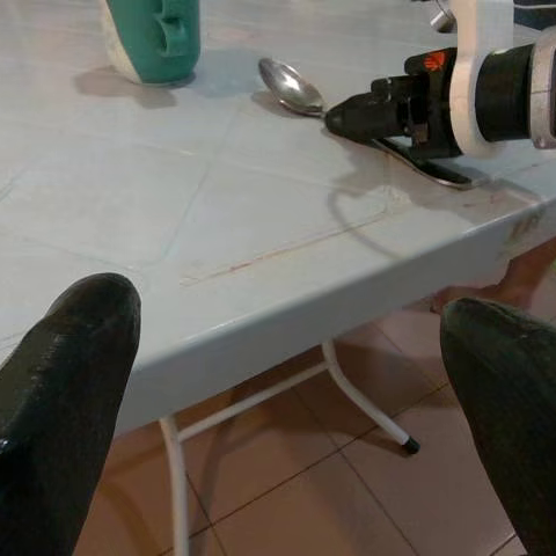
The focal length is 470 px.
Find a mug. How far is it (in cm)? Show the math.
Location: (155, 41)
Edge pixels: (105, 42), (200, 42)
Size in pixels = 200 - 105 = 95 px
Actual size ≈ 7.4 cm
Distance = focal length × actual size / size in pixels = 470 × 7.4 / 95 = 36.6 cm
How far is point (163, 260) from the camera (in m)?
0.22
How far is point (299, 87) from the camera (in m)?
0.35
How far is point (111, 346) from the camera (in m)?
0.08
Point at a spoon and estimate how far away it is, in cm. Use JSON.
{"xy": [290, 85], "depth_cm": 35.3}
